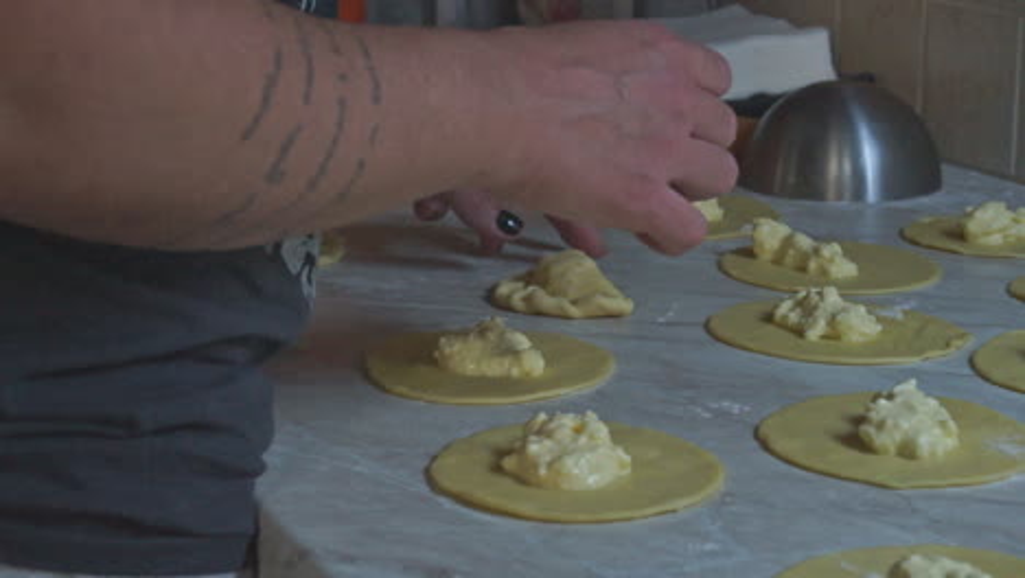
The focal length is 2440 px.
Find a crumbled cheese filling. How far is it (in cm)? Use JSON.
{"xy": [566, 454], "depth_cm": 91.6}
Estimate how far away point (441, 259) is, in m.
1.245
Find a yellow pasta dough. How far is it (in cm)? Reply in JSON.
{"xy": [614, 502], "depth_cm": 89.8}
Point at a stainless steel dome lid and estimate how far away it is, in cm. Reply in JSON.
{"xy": [842, 147], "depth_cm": 135.5}
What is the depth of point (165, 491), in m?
0.889
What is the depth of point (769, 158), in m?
1.385
